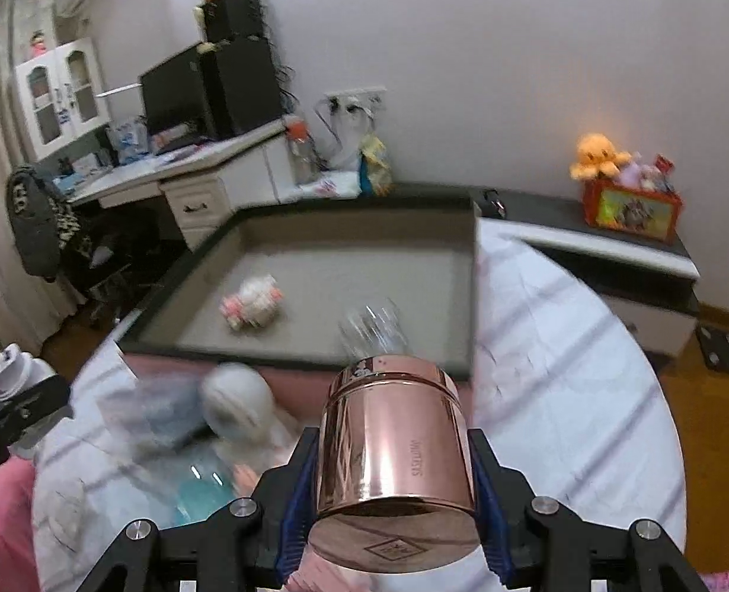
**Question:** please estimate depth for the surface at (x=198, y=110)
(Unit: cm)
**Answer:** 133.8 centimetres

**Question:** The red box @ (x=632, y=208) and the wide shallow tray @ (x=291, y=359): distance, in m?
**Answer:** 1.148 metres

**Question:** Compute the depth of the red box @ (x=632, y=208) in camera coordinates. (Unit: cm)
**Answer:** 88.9 centimetres

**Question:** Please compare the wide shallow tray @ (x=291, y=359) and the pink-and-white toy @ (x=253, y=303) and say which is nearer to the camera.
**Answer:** The wide shallow tray

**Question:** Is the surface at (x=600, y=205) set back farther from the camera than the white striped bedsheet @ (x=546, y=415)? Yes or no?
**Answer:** Yes

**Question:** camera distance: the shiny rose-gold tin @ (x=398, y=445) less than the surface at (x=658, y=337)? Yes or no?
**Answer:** Yes

